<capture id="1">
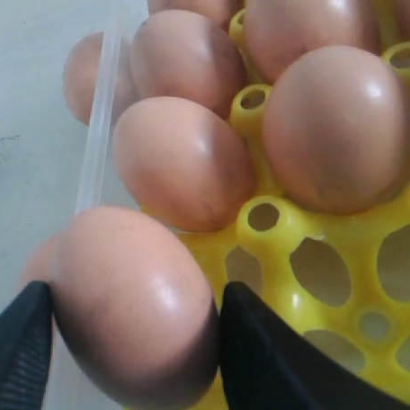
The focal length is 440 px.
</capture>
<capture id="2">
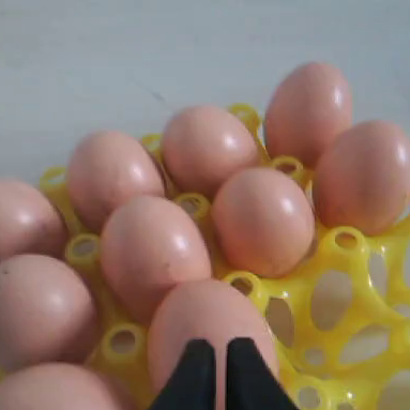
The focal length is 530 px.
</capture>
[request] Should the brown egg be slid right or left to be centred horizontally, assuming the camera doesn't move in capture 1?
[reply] Right
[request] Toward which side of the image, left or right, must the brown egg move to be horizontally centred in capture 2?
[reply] Left
